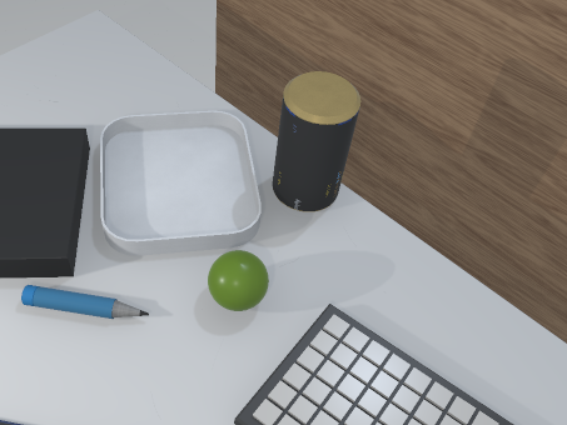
camera distance pixel (x=192, y=66) minus pixel (x=55, y=221): 119.6 centimetres.
Euclidean the can seen at (x=314, y=139)–pixel (x=382, y=84): 33.2 centimetres.
measured depth of the can seen at (x=314, y=139): 53.5 centimetres.
pixel (x=36, y=68) z distance from camera: 71.1 centimetres.
